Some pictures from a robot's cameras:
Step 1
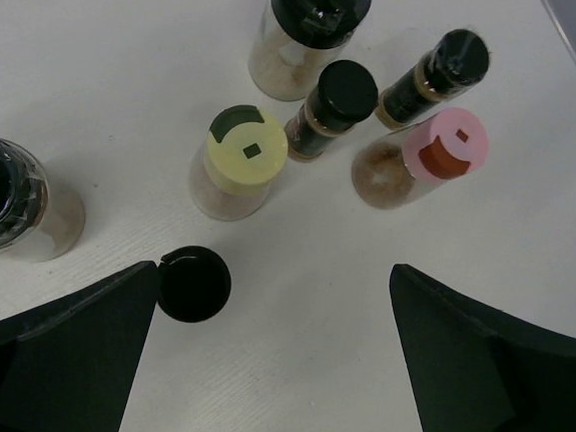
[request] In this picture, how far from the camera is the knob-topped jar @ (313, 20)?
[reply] 240 mm
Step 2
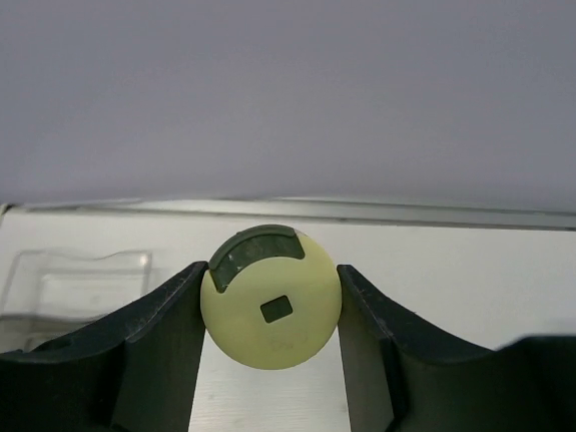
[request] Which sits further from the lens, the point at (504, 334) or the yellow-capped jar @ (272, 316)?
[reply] the point at (504, 334)
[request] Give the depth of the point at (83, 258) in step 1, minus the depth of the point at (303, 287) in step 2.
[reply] 157 mm
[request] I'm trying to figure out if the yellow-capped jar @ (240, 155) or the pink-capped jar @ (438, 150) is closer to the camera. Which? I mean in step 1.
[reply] the yellow-capped jar
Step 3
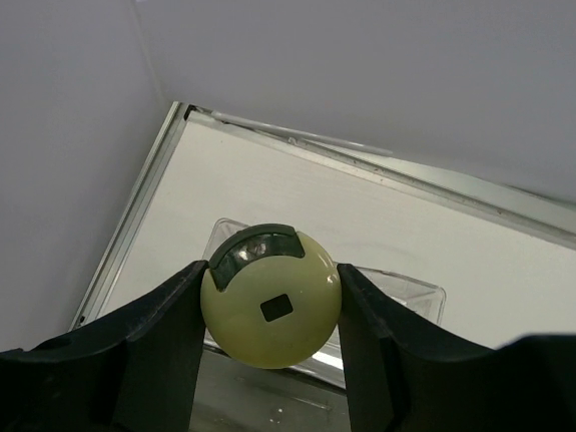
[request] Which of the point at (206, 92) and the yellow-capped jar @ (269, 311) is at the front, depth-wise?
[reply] the yellow-capped jar @ (269, 311)
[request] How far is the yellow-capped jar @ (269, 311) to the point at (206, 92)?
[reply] 291 mm
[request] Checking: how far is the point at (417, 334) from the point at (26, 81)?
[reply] 238 mm
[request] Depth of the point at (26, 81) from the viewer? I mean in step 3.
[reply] 214 mm
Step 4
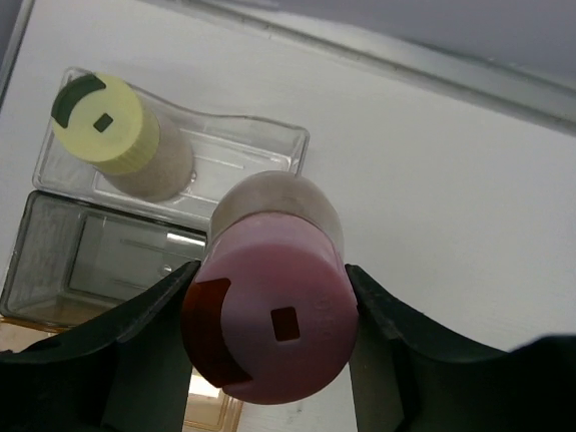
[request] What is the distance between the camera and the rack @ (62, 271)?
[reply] 294 mm
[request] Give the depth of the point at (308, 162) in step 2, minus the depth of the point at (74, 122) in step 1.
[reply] 241 mm
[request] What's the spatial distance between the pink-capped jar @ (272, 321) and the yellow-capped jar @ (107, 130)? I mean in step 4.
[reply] 153 mm
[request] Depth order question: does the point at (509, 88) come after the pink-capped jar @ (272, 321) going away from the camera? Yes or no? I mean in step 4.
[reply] yes
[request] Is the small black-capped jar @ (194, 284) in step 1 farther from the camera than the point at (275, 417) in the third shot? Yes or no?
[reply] no
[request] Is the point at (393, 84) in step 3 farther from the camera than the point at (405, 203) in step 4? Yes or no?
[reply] no
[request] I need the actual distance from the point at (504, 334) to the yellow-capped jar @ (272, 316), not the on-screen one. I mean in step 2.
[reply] 533 mm
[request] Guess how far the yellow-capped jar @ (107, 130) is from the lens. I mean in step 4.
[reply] 201 mm
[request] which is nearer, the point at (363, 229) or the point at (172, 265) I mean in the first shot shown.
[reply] the point at (172, 265)
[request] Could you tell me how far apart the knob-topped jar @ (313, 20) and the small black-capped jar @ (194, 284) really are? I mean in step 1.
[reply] 171 mm
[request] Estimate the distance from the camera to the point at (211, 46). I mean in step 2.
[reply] 371 mm
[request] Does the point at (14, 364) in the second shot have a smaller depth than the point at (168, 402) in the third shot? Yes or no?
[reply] yes
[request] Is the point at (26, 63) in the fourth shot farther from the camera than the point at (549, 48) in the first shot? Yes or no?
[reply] no
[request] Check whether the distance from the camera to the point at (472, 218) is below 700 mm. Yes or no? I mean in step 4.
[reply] yes
